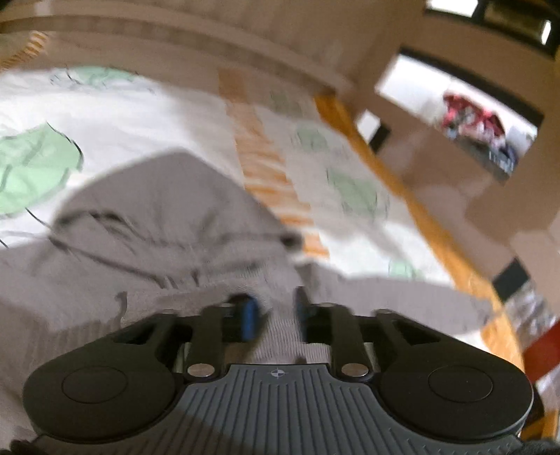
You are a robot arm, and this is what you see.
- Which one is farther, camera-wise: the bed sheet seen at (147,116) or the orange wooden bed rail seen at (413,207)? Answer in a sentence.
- The orange wooden bed rail is the farther one.
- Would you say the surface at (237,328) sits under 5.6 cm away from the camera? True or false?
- false
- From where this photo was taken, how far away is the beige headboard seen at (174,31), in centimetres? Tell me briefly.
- 73.3 cm or so.
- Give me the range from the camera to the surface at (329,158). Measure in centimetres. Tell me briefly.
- Somewhere near 65.2 cm.
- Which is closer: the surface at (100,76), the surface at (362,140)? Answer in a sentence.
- Pretty sure it's the surface at (100,76).
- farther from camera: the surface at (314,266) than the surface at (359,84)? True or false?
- false
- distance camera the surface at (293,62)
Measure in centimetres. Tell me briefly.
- About 95.2 cm.
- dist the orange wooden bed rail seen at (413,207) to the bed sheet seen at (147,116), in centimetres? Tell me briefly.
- About 68.7 cm.
